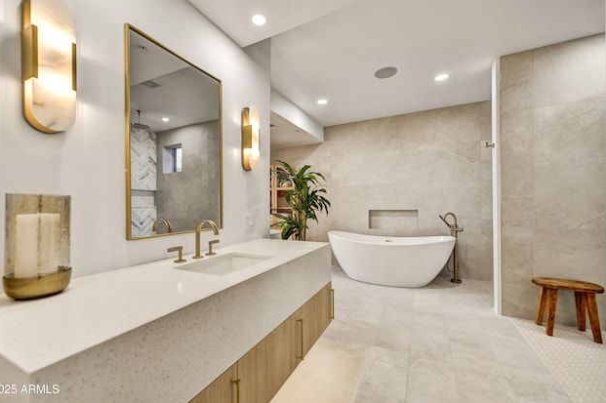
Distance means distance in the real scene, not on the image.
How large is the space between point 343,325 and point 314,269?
114 centimetres

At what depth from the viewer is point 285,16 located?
1.79m

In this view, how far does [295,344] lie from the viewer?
1389 mm

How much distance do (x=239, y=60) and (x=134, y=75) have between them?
983 mm

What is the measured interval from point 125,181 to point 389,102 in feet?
12.0

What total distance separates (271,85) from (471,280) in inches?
160

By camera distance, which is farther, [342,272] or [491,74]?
[342,272]

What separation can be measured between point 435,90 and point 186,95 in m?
3.22

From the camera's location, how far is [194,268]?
1407 millimetres

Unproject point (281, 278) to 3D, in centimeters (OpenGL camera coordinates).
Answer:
(-11, -39, -126)

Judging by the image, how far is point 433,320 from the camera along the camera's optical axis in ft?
8.30

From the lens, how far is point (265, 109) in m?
2.39

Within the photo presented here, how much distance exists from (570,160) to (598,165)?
0.19 metres

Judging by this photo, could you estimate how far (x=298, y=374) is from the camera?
69.8 inches

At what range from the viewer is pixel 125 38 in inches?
50.1

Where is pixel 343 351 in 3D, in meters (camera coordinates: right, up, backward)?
(0.33, -1.22, -2.03)

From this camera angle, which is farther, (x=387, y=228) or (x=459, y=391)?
(x=387, y=228)

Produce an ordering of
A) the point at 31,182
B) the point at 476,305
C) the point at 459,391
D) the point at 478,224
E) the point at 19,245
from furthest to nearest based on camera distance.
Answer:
the point at 478,224
the point at 476,305
the point at 459,391
the point at 31,182
the point at 19,245

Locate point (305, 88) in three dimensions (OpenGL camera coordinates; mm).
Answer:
(38, 1509, -3292)

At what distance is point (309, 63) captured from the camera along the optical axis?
2.72 m

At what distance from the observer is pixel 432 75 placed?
2999 mm

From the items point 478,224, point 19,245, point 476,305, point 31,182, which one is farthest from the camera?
point 478,224

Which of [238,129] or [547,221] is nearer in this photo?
[238,129]
